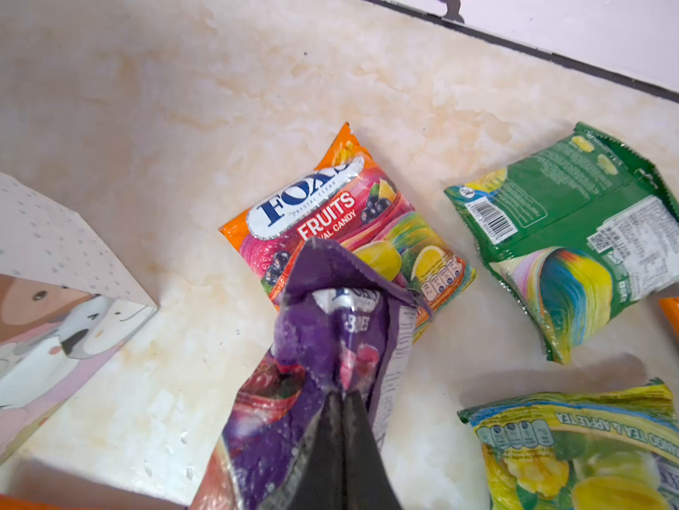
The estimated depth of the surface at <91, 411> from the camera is 19.9 cm.
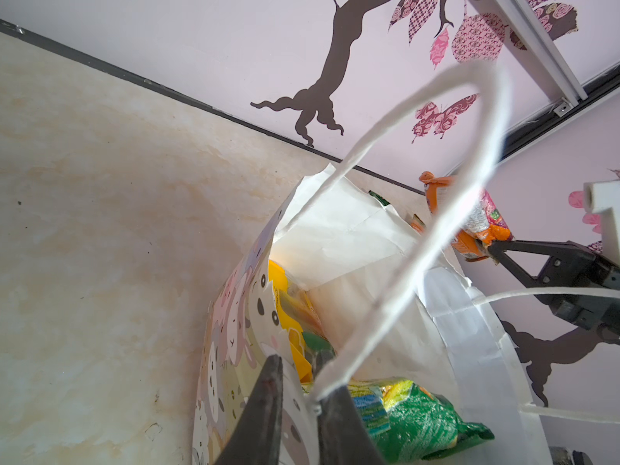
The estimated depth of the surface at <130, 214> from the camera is 34.0 cm.
